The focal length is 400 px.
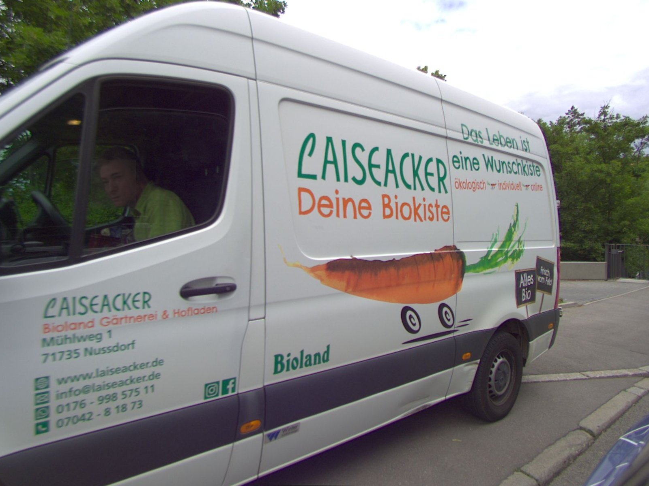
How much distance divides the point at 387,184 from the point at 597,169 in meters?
23.1

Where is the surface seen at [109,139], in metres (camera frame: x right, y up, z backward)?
(-0.80, 0.37, -1.47)

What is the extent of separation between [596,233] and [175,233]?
24.0 m

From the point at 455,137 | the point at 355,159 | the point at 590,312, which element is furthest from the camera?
the point at 590,312

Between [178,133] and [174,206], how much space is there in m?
0.28

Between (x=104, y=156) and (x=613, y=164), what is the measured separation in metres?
23.4

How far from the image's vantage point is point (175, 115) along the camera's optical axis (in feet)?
5.63

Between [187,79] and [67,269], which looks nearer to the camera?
[67,269]

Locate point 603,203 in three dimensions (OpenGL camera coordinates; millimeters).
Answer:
(14835, 2036, -21973)

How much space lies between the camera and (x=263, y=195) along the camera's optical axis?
1905 millimetres

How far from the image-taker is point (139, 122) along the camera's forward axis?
163 cm

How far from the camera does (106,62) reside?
1467 millimetres

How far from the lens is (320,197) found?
6.50 feet

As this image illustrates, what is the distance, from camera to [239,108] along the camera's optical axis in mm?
1771

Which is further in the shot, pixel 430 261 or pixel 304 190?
pixel 430 261

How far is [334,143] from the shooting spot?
87.2 inches

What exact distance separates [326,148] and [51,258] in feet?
4.13

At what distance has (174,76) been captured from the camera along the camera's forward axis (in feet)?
5.15

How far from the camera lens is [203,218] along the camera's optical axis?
5.28 feet

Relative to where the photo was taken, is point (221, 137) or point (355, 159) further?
point (355, 159)

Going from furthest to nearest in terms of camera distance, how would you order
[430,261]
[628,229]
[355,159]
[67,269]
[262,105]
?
[628,229]
[430,261]
[355,159]
[262,105]
[67,269]

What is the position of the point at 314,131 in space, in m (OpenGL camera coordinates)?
(-0.05, 0.57, -2.13)

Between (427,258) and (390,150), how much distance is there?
714 millimetres
